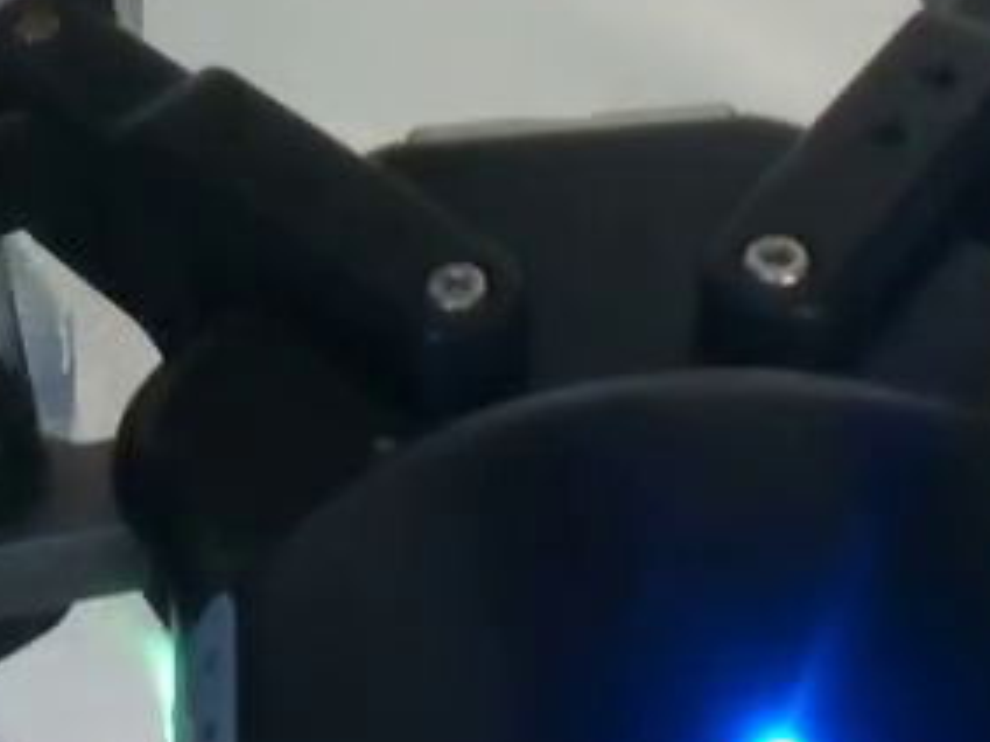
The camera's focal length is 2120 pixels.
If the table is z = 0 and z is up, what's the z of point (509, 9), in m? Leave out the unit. 0.000
